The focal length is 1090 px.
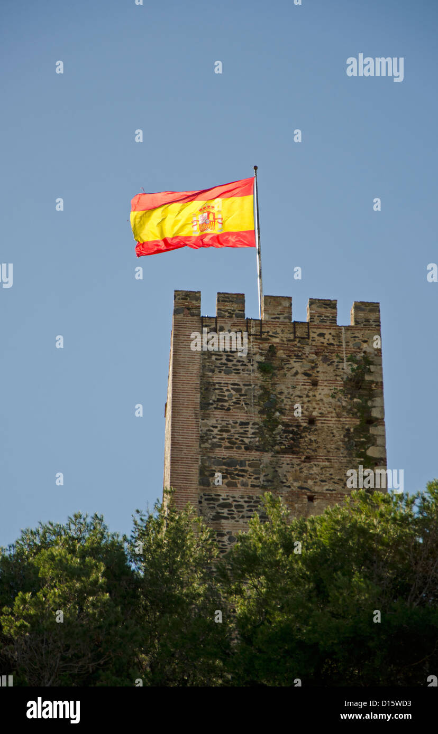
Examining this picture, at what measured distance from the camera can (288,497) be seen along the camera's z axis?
94.4 feet

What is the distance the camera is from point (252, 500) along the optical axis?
93.7 ft

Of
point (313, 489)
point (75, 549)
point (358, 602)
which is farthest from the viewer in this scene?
point (313, 489)

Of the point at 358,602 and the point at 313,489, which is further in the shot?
the point at 313,489

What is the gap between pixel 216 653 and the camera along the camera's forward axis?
71.7ft

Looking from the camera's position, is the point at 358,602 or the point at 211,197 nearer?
the point at 358,602

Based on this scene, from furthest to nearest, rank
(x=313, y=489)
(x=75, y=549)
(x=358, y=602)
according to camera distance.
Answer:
(x=313, y=489)
(x=75, y=549)
(x=358, y=602)

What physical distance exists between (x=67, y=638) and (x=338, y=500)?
9.54m

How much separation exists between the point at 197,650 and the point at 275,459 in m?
8.10

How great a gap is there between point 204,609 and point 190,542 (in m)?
2.04

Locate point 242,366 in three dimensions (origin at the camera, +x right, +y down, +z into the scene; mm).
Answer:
(657, -7, 30359)

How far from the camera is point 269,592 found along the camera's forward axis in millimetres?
22125

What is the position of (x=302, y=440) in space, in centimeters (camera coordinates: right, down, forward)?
(228, 201, 2958)

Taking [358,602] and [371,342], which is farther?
[371,342]

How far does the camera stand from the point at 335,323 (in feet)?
104

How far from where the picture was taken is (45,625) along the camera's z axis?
2188 cm

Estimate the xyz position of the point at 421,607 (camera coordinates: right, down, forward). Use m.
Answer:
(3.87, 4.59, 20.75)

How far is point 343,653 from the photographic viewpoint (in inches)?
803

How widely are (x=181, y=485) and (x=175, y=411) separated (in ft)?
6.95

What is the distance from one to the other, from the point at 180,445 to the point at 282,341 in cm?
441

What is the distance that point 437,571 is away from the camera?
845 inches

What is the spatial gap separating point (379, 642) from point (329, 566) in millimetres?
2376

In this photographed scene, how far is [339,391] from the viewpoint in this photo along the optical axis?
1196 inches
